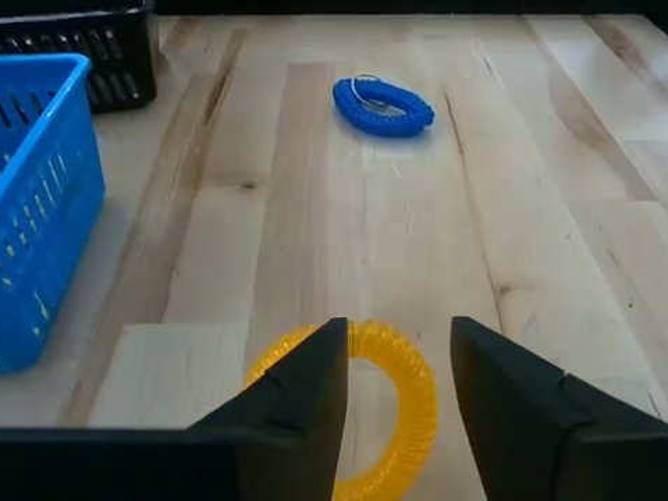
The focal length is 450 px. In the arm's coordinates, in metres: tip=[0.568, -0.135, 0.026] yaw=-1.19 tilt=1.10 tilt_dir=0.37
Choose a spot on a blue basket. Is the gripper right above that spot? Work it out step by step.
Blue basket: pixel (3, 132)
Spot straight below the gripper: (399, 360)
Offset right in the image ≈ -0.153 m
Offset up in the image ≈ 0.096 m
Image right, in the arm's axes = (cos(yaw), sin(yaw)) = (cos(-1.19), sin(-1.19)) = (0.372, -0.928)
Image up, in the arm's axes = (-sin(yaw), cos(yaw)) = (0.928, 0.372)
Move = offset right · image right + offset up · image up = -0.153 · (0.372, -0.928) + 0.096 · (0.928, 0.372) = (0.032, 0.178) m
New position = tip + move = (0.568, -0.135) + (0.032, 0.178) = (0.600, 0.043) m
Length of the move = √(0.032² + 0.178²) = 0.181 m
Lined up (within 0.02 m)? 0.181 ≥ 0.02, so no
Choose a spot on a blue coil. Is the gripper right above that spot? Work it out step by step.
Blue coil: pixel (393, 125)
Spot straight below the gripper: (399, 360)
Offset right in the image ≈ 0.007 m
Offset up in the image ≈ 0.146 m
Image right, in the arm's axes = (cos(yaw), sin(yaw)) = (cos(-1.19), sin(-1.19)) = (0.372, -0.928)
Image up, in the arm's axes = (-sin(yaw), cos(yaw)) = (0.928, 0.372)
Move = offset right · image right + offset up · image up = 0.007 · (0.372, -0.928) + 0.146 · (0.928, 0.372) = (0.138, 0.048) m
New position = tip + move = (0.568, -0.135) + (0.138, 0.048) = (0.706, -0.087) m
Length of the move = √(0.138² + 0.048²) = 0.146 m
Lined up (within 0.02 m)? 0.146 ≥ 0.02, so no
